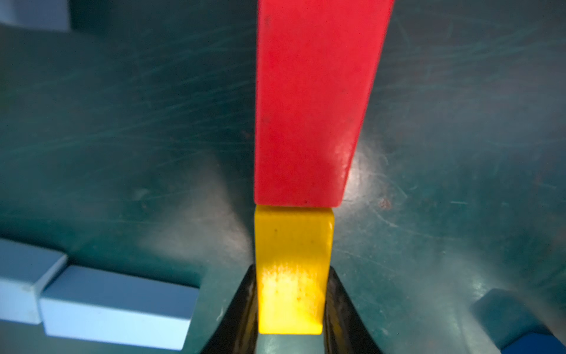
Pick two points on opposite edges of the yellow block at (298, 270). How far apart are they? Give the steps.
Real span ≈ 2.8 cm
Edge pixels: (256, 269), (328, 272)
Span in pixels = sqrt((328 - 256)^2 + (272 - 269)^2) = 72 px
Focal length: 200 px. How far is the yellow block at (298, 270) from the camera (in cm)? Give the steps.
Depth = focal length * real span / span in pixels = 200 * 2.8 / 72 = 7.8 cm
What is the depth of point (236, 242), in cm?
9.3
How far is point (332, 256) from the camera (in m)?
0.101
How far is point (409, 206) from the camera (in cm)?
9.0
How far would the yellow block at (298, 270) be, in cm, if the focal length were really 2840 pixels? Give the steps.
Depth = focal length * real span / span in pixels = 2840 * 2.8 / 72 = 110.4 cm
